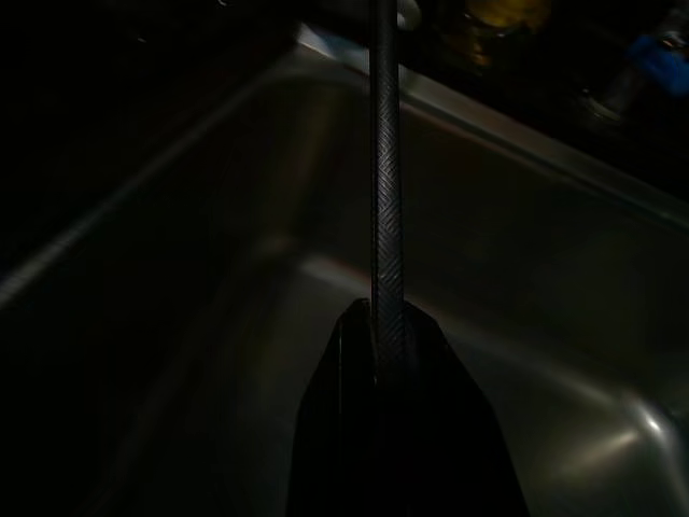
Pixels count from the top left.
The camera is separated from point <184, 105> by 21 cm.
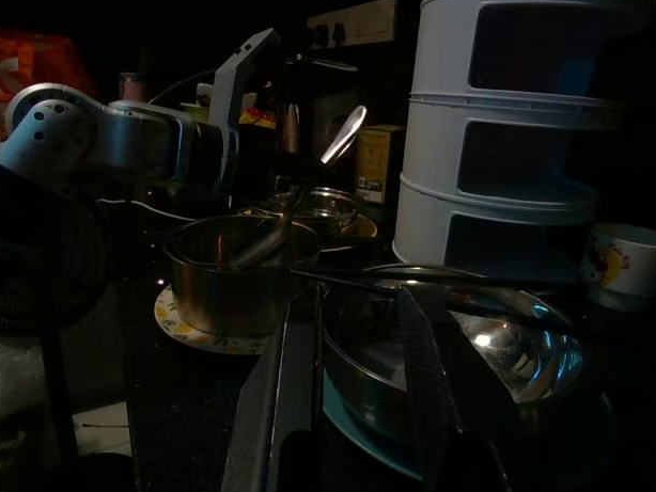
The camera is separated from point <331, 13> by 100 cm.
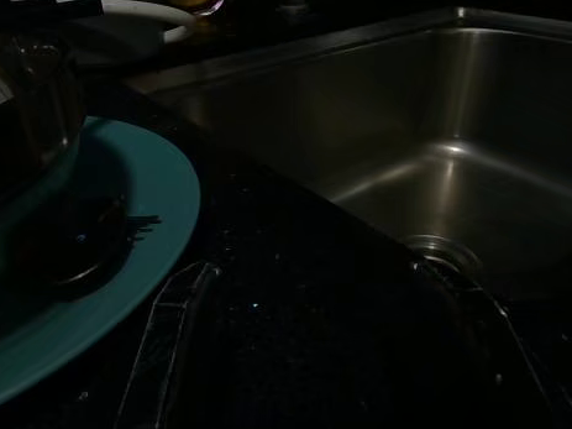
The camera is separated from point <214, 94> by 49 cm.
